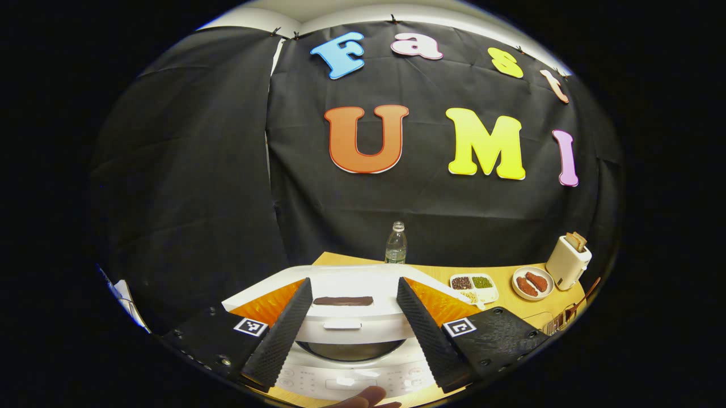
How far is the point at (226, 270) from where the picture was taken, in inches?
The camera is separated from the point at (226, 270) by 20.9 in.

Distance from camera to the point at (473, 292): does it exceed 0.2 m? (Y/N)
Y

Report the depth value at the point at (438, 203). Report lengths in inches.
Along the camera's viewing axis, the point at (438, 203) is 24.2 in out.

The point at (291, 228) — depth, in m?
In camera coordinates, the point at (291, 228) has a depth of 0.771 m.

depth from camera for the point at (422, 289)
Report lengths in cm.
From where the picture was taken, the point at (422, 289) is about 12.7 cm away.

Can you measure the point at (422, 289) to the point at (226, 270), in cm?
Measured in 3D, the distance from the point at (422, 289) to the point at (226, 270) is 74.9 cm.

